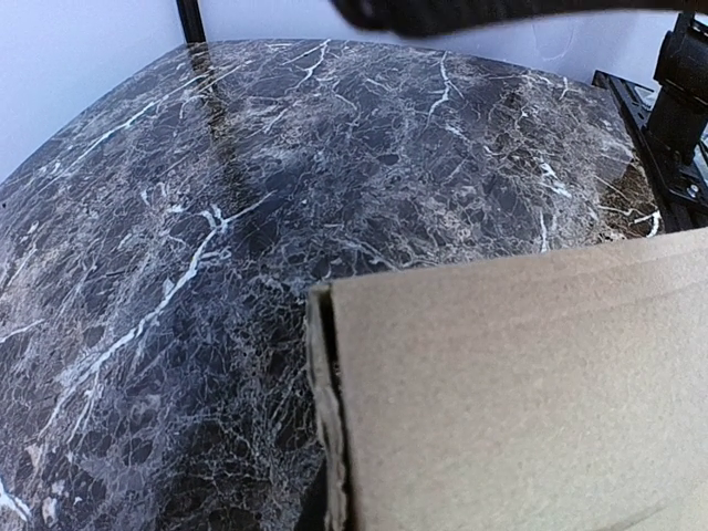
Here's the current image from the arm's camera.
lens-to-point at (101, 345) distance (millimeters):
196
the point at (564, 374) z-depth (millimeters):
47
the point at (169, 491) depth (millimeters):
145
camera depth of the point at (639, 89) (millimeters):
404
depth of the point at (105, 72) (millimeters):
470
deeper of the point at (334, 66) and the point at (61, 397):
point at (334, 66)
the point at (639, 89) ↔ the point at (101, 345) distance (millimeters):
702
